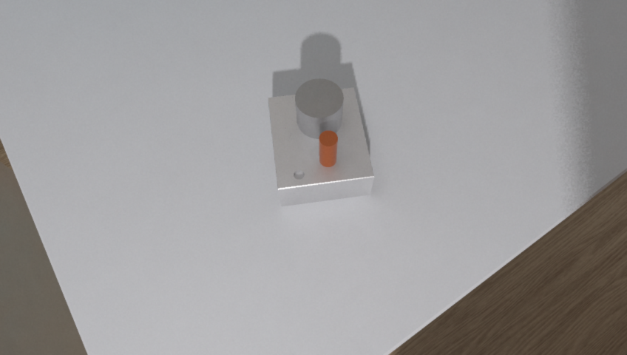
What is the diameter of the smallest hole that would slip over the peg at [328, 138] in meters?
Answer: 0.013 metres
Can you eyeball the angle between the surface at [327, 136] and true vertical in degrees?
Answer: 90 deg
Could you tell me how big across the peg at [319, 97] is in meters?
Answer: 0.035 metres
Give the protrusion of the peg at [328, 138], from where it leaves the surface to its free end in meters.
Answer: 0.029 metres
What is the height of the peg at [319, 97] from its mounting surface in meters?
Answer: 0.028 metres
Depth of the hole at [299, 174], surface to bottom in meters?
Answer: 0.004 metres
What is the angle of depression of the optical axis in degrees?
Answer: 63 deg
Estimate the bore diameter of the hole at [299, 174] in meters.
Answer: 0.008 metres
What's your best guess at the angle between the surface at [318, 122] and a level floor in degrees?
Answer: 90 deg
